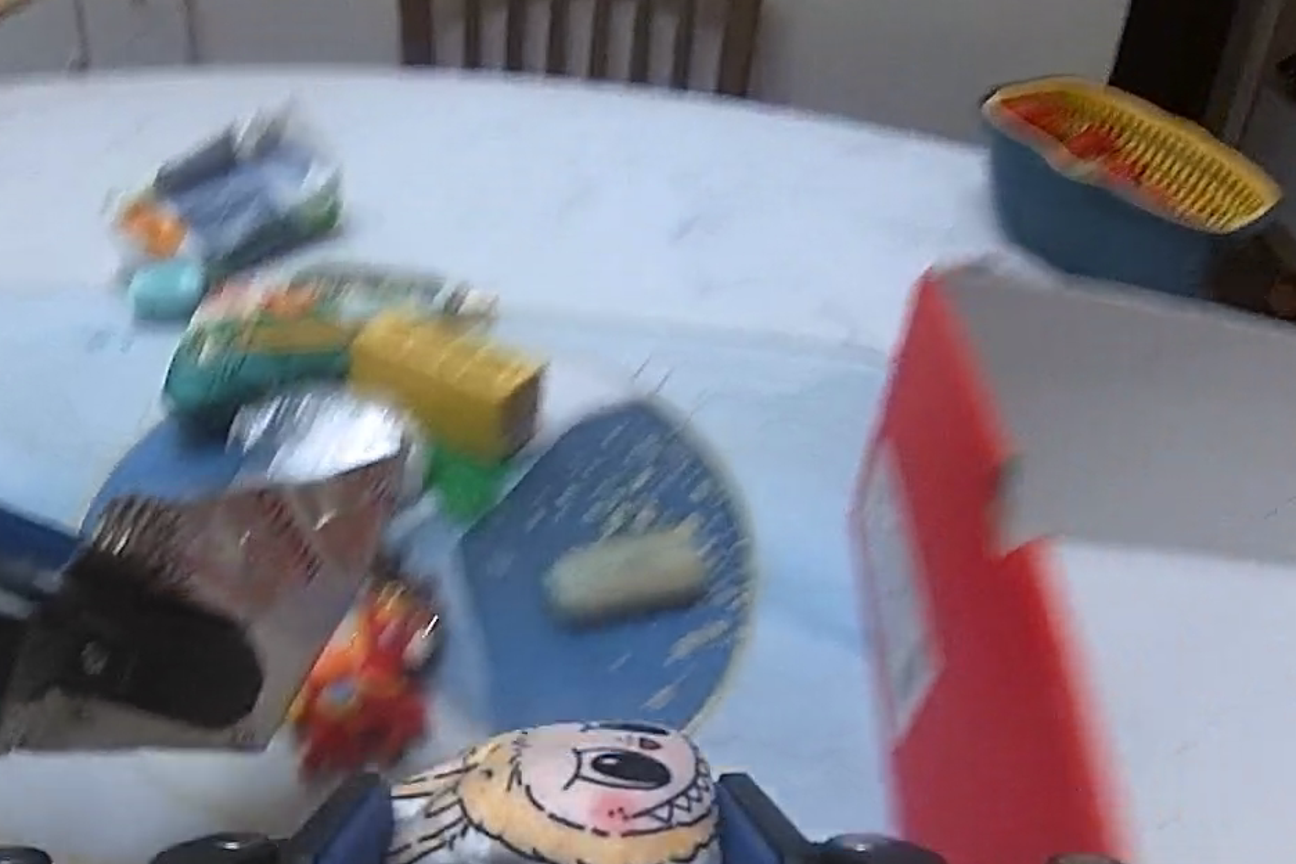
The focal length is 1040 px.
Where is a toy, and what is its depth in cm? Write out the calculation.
Pixel: (457, 382)
Edges: (354, 345), (536, 423)
Apparent size = sqrt((536 - 354)^2 + (423 - 345)^2) = 198 px
Real size ≈ 7.6 cm
Distance from the camera = focal length * real size / apparent size = 1040 * 7.6 / 198 = 39.9 cm
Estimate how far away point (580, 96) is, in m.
0.657
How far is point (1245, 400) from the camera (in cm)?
31.8
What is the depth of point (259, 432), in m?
0.351
